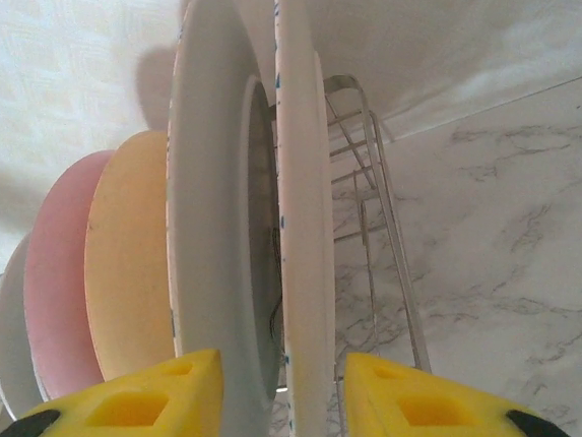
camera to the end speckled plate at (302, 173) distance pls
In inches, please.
3.8 inches
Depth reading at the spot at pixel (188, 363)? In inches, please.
3.2 inches
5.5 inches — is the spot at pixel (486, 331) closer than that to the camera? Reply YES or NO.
NO
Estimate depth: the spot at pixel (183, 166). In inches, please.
4.1 inches
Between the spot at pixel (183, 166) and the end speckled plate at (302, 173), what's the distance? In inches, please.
1.3 inches
